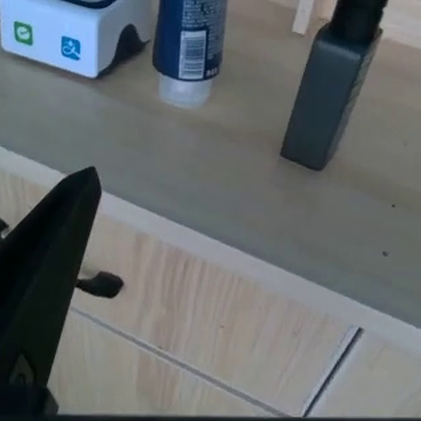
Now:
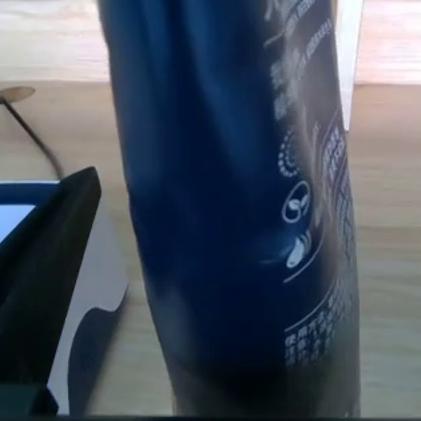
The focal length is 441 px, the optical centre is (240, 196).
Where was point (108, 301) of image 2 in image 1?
[141, 36]
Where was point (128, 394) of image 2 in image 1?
[137, 69]
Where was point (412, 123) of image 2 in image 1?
hidden
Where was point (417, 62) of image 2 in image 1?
hidden
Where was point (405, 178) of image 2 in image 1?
hidden
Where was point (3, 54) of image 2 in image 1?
out of view
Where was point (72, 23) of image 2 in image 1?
out of view
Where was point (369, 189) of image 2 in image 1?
[295, 56]
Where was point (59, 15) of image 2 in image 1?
out of view
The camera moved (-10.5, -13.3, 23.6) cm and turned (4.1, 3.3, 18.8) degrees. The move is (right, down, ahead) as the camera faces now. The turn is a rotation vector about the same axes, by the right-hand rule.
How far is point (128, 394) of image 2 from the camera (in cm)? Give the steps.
Same point in image 1: (137, 69)
Lens distortion: small
Corrected for the turn = (137, 69) rotated by (-4.1, -3.3, -18.8) degrees = (81, 144)
Parallax in y = 144 − 394 = -250 px
Pixels from centre = 144 − 196 = -52 px
Depth = (focal length × move down − pixels from centre × move ahead) / parallax = (441 × (-13.3) − (-52) × 23.6) / (-250) = (-5865.3 − (-1227.2)) / (-250) = -4638.1 / (-250) = 18.6 cm
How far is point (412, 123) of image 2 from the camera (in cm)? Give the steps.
Same point in image 1: hidden, so can't triangulate
Depth ≈ 36.9 cm
